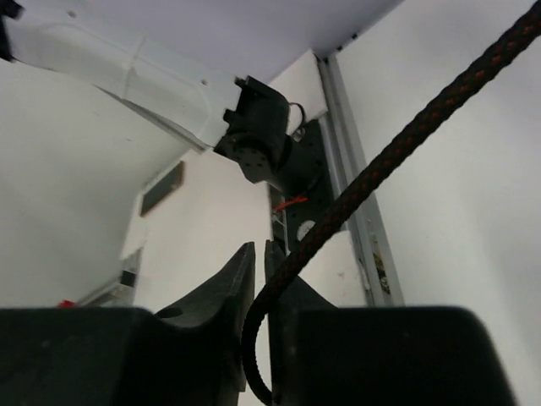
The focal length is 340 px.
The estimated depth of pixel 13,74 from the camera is sixty-five centimetres.
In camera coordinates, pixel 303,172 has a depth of forty centimetres.
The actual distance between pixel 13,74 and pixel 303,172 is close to sixty-four centimetres.
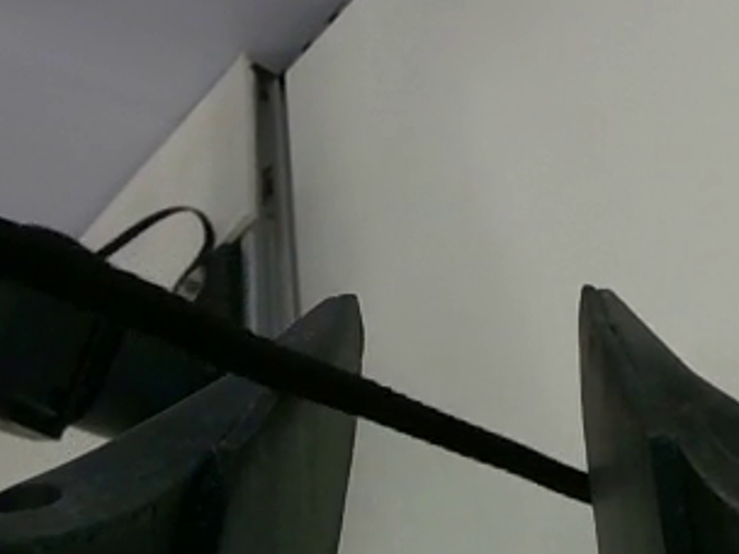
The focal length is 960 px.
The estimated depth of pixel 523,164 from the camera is forty centimetres.
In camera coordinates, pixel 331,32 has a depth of sixty-three centimetres.
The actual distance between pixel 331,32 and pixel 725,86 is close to thirty-five centimetres.
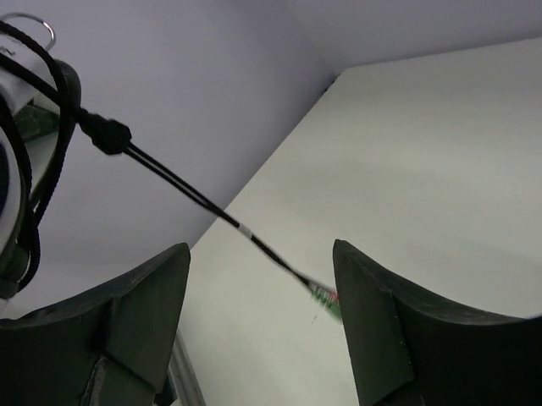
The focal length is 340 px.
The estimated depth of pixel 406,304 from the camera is eight centimetres.
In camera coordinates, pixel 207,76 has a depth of seventy-seven centimetres.
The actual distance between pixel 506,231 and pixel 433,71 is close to thirty-seven centimetres.
